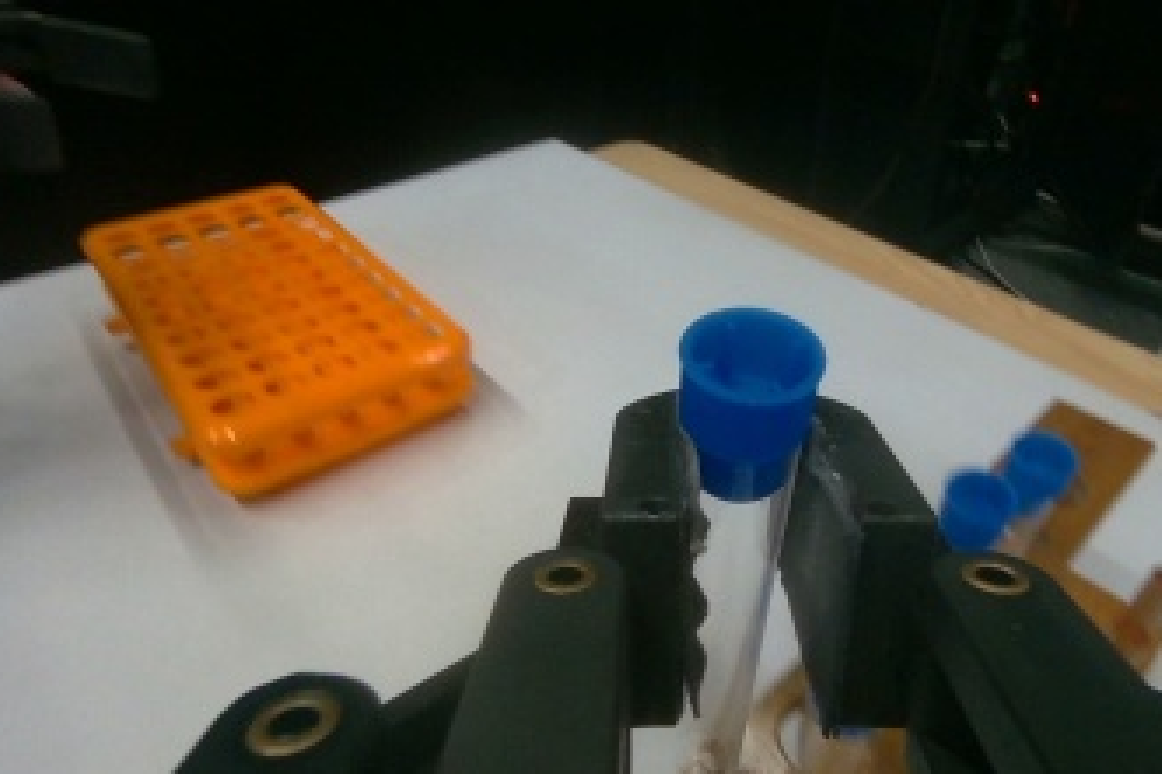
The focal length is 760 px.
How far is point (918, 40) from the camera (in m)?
1.418
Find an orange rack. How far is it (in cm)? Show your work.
Position in the image: (309, 358)
Edges: (156, 371), (389, 267)
Apparent size = sqrt((389 - 156)**2 + (371 - 267)**2) = 255 px
Actual size ~ 12.4 cm
Distance = focal length * actual size / apparent size = 760 * 12.4 / 255 = 37.0 cm
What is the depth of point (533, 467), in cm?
36.4
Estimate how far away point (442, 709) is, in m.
0.061
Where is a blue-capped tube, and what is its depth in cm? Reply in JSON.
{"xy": [750, 355], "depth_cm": 7.9}
